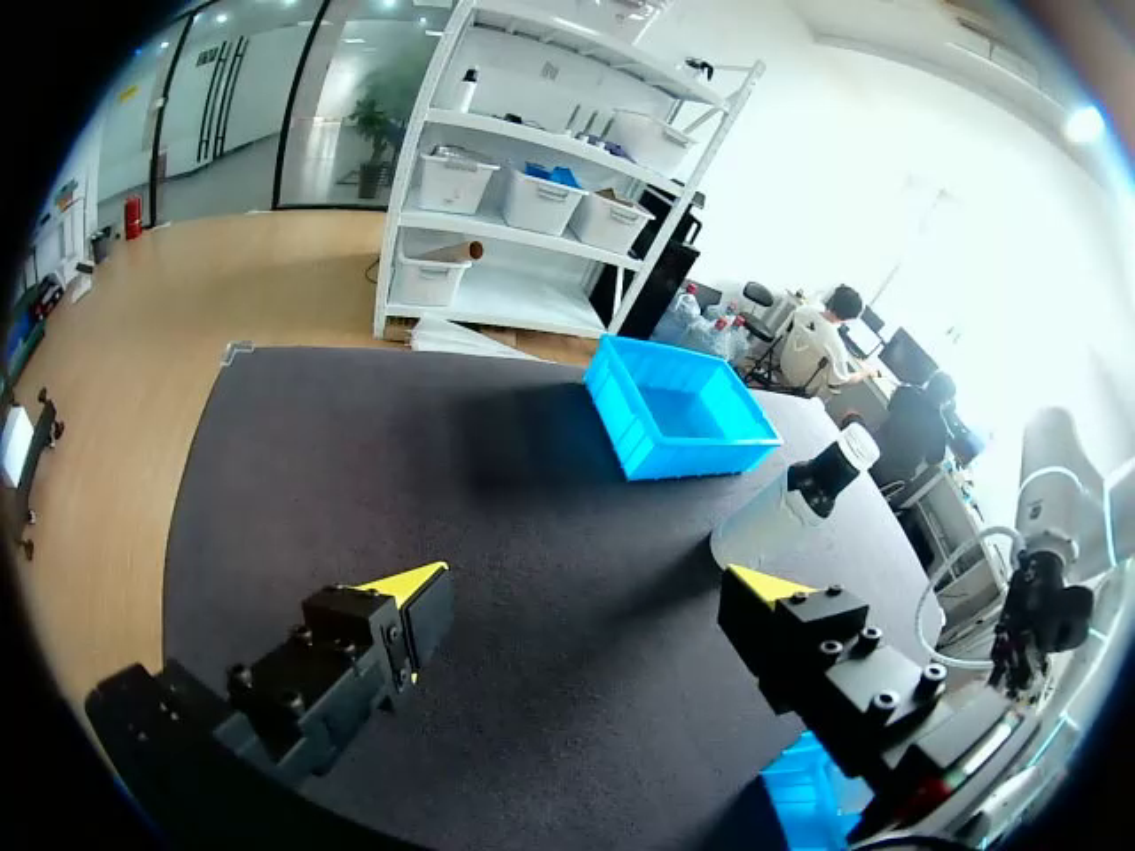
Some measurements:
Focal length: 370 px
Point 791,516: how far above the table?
roughly 104 mm
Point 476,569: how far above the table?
roughly 0 mm
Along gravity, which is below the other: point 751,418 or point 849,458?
point 751,418
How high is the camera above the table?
roughly 277 mm
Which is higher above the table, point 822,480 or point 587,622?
point 822,480
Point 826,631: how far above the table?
roughly 232 mm
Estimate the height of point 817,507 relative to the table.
roughly 127 mm
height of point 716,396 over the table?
roughly 32 mm
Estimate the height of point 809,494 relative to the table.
roughly 130 mm
